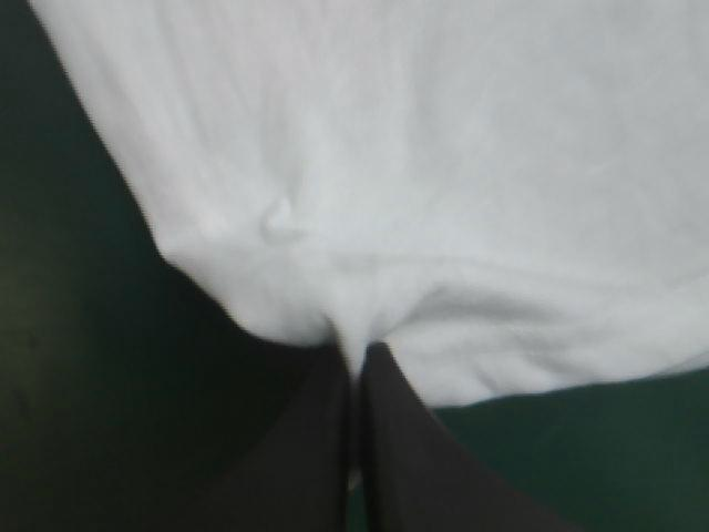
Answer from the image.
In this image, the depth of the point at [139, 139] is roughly 4.9 inches.
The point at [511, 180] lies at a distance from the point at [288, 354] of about 3.1 inches.
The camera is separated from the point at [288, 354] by 5.6 inches.
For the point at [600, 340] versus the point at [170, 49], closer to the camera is the point at [170, 49].
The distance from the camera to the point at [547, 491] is 6.5 inches.
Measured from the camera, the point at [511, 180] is 6.1 inches away.
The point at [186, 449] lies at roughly 5.6 inches from the camera.
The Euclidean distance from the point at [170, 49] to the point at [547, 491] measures 6.3 inches.
